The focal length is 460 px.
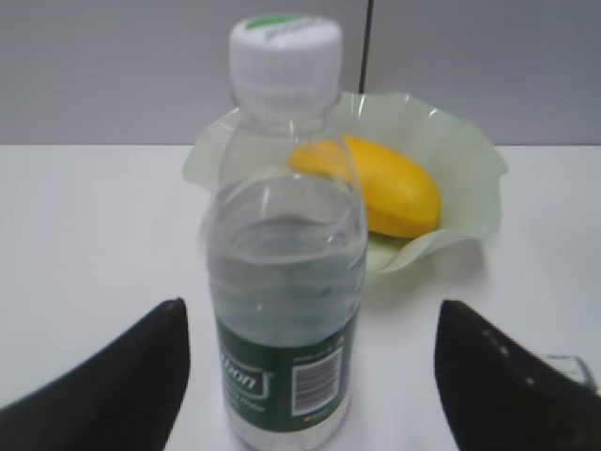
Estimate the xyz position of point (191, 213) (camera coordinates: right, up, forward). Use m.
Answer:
(-0.080, -0.004, 0.338)

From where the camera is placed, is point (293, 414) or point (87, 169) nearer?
point (293, 414)

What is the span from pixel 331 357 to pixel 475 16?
0.297 m

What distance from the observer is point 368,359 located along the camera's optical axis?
242 mm

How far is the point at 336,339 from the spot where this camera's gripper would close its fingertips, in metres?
0.048

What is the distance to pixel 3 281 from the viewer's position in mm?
283

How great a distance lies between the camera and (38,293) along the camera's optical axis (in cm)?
27.6

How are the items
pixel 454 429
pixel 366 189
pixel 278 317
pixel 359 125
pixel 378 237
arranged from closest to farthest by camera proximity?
pixel 454 429 < pixel 278 317 < pixel 366 189 < pixel 378 237 < pixel 359 125

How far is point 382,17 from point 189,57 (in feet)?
0.509

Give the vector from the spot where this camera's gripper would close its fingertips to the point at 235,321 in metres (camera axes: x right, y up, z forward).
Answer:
(-0.025, -0.003, 0.036)

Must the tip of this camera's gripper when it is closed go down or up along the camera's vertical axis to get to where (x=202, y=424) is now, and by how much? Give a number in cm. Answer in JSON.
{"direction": "down", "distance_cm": 6.4}

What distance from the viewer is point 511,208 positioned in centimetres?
34.8

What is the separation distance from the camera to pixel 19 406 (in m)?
0.072

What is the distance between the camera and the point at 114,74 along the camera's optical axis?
381 mm

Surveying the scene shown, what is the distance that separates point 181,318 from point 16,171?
0.343m

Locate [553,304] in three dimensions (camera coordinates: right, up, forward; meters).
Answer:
(0.148, -0.056, 0.272)

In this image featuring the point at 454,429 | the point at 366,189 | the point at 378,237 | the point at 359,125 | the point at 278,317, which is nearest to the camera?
the point at 454,429

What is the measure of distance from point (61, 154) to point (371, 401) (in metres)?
0.332

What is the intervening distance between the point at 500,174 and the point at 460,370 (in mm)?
217

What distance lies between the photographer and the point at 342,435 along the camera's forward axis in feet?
0.689

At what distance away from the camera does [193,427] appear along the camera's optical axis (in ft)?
0.695

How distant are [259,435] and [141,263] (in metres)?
0.149

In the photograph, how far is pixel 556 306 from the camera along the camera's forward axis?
272mm

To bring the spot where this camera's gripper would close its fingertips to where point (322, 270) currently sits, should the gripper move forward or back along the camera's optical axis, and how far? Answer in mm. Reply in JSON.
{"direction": "forward", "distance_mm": 25}

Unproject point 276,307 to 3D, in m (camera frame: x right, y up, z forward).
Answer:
(-0.008, -0.032, 0.149)

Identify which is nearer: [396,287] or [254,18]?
[396,287]

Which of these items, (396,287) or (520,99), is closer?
(396,287)
